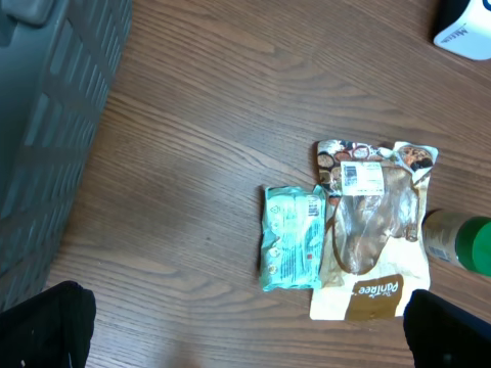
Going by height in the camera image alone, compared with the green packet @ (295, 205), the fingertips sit lower.
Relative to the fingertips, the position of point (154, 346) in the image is lower.
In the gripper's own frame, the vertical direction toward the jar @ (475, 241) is down.
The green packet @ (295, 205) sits 38.2 cm from the camera.
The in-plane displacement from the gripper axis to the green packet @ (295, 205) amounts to 5.4 cm right and 11.7 cm down.
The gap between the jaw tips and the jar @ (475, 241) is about 36.8 cm.
